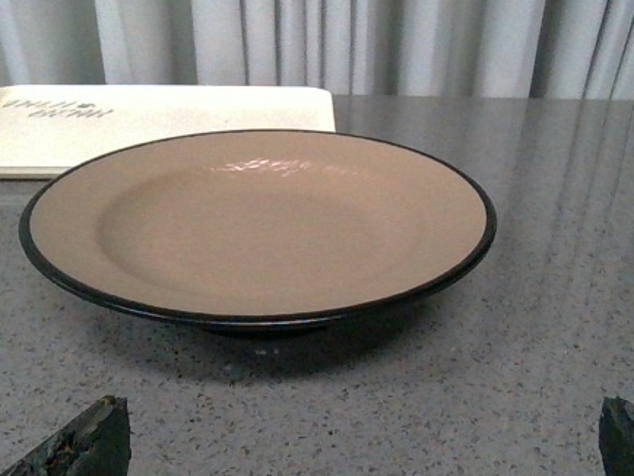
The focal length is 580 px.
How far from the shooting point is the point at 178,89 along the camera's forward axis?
68.3 centimetres

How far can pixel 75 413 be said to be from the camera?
21.5cm

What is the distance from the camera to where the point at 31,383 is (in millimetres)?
232

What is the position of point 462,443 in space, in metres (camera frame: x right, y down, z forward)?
(0.053, 0.074, 0.206)

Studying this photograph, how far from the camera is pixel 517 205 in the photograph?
41.4 cm

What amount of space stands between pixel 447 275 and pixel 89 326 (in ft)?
0.542

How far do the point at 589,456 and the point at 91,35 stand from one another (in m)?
0.719

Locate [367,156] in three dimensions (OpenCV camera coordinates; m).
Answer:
(0.030, -0.049, 0.359)

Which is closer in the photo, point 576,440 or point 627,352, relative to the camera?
point 576,440

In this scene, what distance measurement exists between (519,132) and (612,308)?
0.328m

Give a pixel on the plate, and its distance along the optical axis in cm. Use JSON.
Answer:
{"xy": [262, 219], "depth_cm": 33.3}

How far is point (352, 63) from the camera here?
69.9 cm

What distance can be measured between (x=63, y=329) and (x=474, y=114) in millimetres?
508

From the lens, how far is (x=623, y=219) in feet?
1.297

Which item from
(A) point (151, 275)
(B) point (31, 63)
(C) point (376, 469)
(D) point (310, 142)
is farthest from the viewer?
(B) point (31, 63)

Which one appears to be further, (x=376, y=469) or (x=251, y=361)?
(x=251, y=361)

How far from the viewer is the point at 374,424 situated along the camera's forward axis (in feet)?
0.703

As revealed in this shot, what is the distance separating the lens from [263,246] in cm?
30.9

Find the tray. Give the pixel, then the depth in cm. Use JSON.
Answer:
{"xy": [130, 132], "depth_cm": 55.3}
